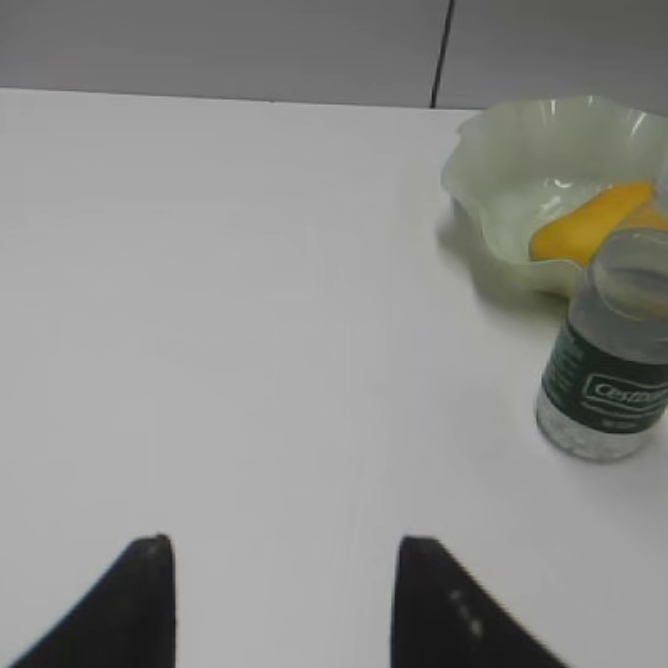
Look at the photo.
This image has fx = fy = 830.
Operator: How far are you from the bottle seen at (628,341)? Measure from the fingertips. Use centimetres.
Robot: 31.7 cm
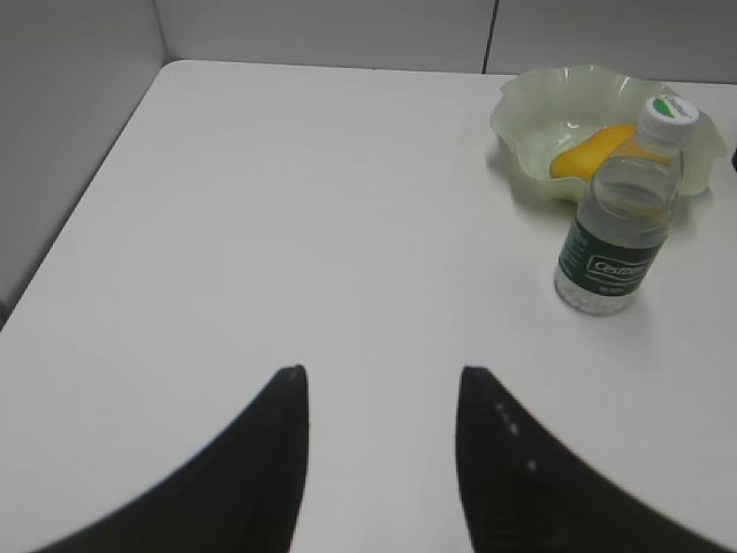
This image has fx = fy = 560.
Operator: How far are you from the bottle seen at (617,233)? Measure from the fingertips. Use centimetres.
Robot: 31.6 cm
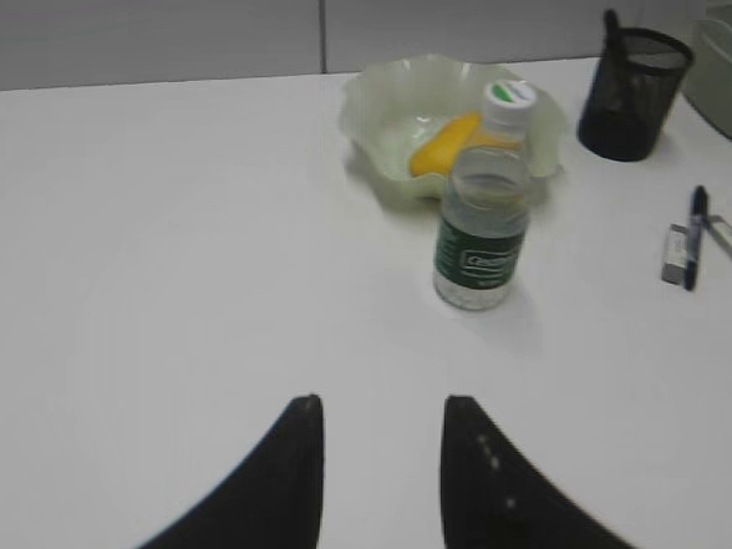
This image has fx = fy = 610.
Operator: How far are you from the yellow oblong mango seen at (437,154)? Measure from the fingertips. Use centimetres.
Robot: 44.0 cm
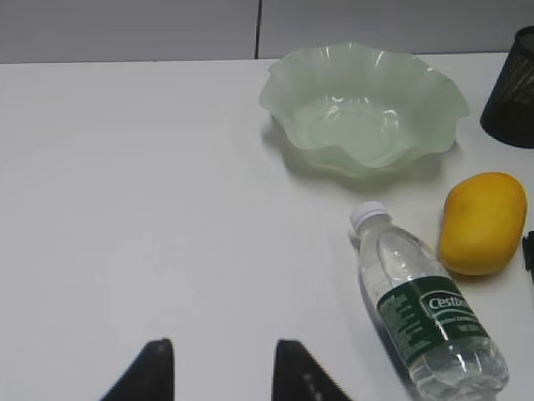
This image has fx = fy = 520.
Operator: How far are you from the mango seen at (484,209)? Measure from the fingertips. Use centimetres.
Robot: 39.2 cm
